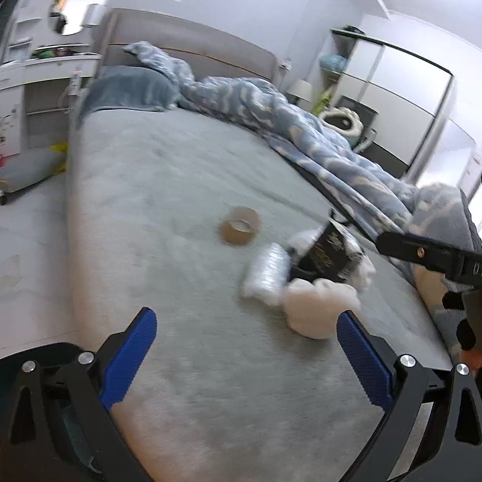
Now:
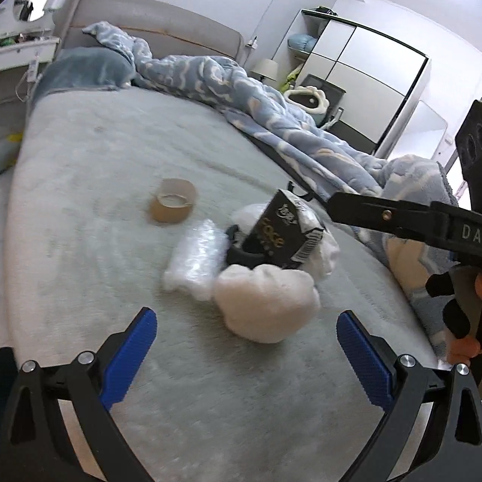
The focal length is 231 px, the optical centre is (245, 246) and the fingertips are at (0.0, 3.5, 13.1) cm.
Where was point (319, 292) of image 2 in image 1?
[360, 302]
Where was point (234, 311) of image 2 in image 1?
[297, 314]
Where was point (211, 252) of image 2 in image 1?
[280, 268]
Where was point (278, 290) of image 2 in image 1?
[334, 298]
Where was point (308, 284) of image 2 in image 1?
[354, 294]
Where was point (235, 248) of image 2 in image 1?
[294, 266]
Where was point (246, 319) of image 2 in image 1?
[306, 320]
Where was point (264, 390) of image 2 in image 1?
[316, 374]
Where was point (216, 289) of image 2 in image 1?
[285, 296]
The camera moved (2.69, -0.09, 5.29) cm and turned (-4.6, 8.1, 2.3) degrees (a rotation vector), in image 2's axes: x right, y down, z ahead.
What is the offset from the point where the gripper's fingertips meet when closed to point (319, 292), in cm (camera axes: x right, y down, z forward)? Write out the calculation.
Same point in image 1: (360, 302)
Lens distortion: too large to triangulate
Estimated depth: about 22.4 cm
Right of the camera: about 7.6 cm
Down from the camera: about 4.7 cm
Offset = (right, down, depth) - fingertips = (7.6, 4.7, 22.4) - (0.0, 3.5, 13.1) = (7.6, 1.2, 9.3) cm
If I closed now, would that point be between the fingertips? no
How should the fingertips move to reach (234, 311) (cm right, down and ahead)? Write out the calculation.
Same point in image 1: (297, 314)
Lens distortion: too large to triangulate
Estimated depth: about 13.5 cm
Right of the camera: about -0.7 cm
Down from the camera: about 4.0 cm
Offset = (right, down, depth) - fingertips = (-0.7, 4.0, 13.5) - (0.0, 3.5, 13.1) = (-0.7, 0.5, 0.4) cm
If I closed now, would that point be between the fingertips? yes
